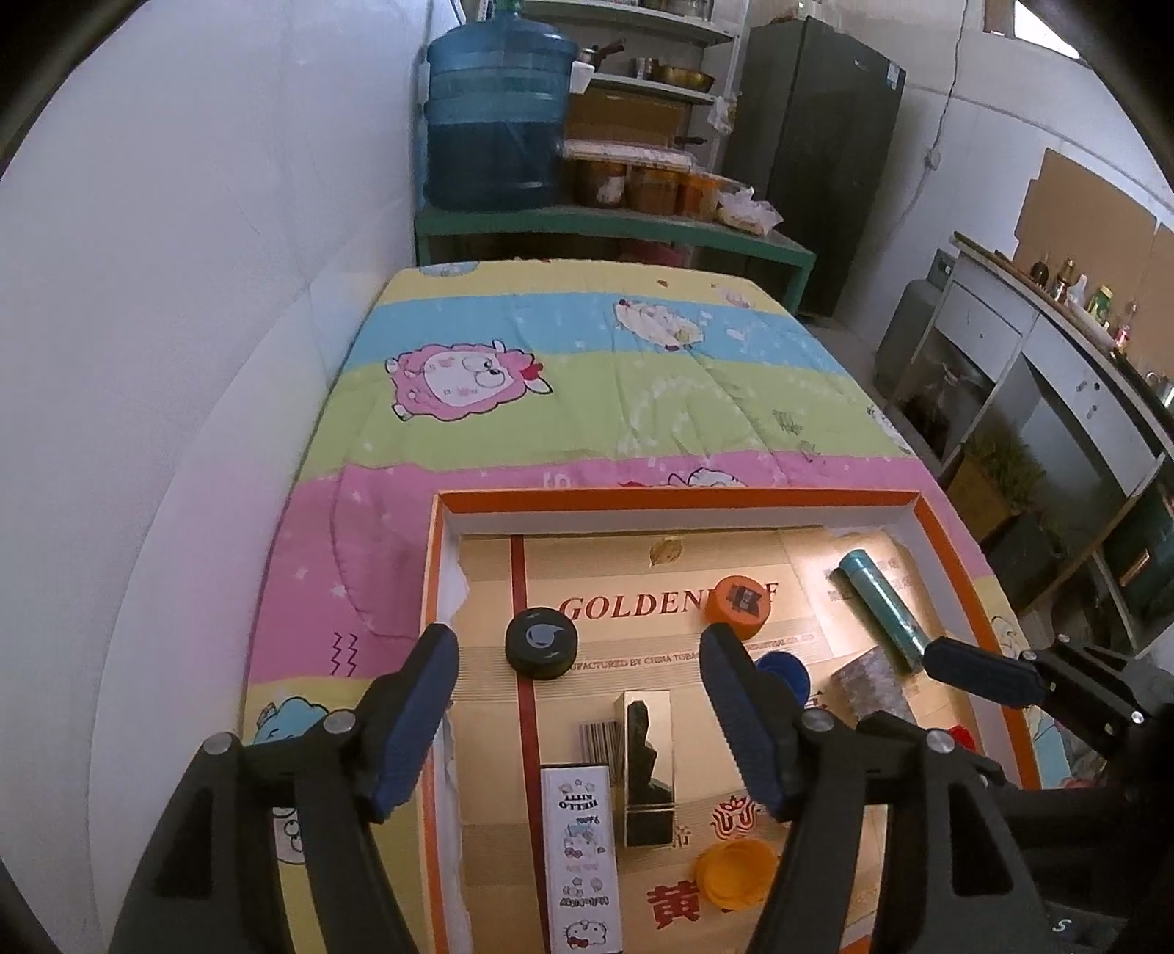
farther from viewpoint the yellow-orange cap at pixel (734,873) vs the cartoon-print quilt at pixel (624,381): cartoon-print quilt
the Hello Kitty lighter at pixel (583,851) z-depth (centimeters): 12.3
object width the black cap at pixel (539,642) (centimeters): 3.0
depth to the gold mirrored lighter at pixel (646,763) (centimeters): 14.0
